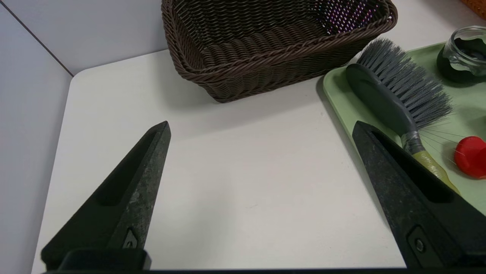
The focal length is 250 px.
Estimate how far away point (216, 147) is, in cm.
35.3
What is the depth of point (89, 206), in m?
0.072
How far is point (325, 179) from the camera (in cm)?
31.1
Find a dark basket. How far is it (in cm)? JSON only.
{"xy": [252, 46], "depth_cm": 44.0}
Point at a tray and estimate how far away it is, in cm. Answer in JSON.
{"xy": [463, 125], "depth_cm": 32.3}
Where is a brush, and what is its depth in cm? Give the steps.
Position in the image: (400, 92)
Edge pixels: (397, 133), (444, 92)
Size in the image = √((444 − 397)² + (133 − 92)²) = 62 px
Physical size ≈ 7.9 cm
Depth = focal length × physical size ÷ size in the image = 250 × 7.9 ÷ 62 = 31.9 cm
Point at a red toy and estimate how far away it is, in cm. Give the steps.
Position in the image: (469, 154)
Edge pixels: (470, 136), (470, 175)
Size in the image = 175 − 136 = 39 px
Physical size ≈ 4.6 cm
Depth = focal length × physical size ÷ size in the image = 250 × 4.6 ÷ 39 = 29.5 cm
